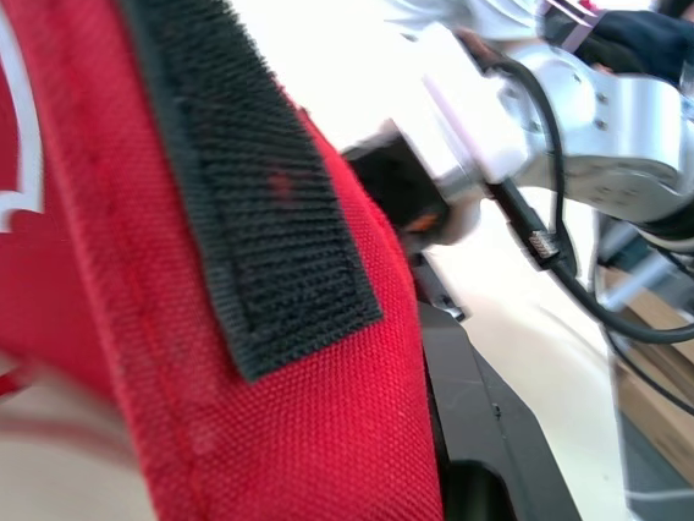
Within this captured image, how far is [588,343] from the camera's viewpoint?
1.194ft

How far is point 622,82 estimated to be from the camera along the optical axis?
0.771 ft

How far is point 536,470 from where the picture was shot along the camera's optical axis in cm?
6.1

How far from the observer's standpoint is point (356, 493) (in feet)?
0.178

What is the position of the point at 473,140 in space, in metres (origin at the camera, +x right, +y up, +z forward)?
(0.045, 0.043, 0.173)

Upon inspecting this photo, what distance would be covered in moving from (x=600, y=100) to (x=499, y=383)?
0.212 meters

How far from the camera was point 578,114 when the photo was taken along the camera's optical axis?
8.80 inches

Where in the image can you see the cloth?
(137,281)

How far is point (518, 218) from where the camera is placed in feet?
0.634

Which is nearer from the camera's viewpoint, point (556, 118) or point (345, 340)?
point (345, 340)

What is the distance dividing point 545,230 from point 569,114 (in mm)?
63

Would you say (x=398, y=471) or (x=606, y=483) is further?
(x=606, y=483)

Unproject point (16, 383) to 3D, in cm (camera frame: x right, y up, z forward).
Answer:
(-10.6, -3.9, 15.2)

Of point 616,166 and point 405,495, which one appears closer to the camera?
point 405,495

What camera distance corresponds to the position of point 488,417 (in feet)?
0.214

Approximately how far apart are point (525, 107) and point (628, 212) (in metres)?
0.109

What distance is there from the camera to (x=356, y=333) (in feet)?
0.198
